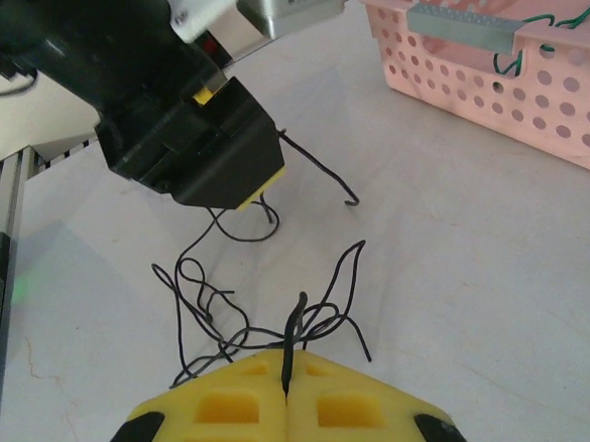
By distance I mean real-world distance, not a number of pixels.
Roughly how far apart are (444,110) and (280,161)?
0.577 feet

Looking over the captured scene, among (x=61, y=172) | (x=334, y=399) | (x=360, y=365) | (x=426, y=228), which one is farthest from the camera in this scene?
(x=61, y=172)

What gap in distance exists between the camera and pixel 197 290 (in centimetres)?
26.6

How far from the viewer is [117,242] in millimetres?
333

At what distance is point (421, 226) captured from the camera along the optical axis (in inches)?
9.68

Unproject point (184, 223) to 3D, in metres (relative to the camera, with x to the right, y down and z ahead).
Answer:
(-0.091, 0.002, 0.321)

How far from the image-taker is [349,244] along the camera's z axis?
0.253 m

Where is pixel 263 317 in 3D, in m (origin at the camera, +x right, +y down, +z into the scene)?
(-0.019, 0.058, 0.235)

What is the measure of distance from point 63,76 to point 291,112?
0.849 ft

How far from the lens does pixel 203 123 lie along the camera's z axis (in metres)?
0.165

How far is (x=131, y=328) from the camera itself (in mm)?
261

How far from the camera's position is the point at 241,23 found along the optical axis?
0.596m

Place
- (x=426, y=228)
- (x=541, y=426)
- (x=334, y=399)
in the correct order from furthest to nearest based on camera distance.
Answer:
(x=426, y=228), (x=541, y=426), (x=334, y=399)

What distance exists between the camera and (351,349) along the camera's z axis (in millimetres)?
205

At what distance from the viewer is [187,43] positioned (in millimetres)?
160

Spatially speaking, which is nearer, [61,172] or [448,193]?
[448,193]

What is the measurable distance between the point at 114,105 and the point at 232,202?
0.073 m

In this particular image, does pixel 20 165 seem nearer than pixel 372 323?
No

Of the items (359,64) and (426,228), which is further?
(359,64)

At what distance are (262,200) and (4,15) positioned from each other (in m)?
0.195

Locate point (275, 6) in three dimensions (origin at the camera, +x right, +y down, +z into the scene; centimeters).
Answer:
(-0.7, -8.0, 14.9)

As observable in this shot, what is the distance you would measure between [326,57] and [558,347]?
0.366m
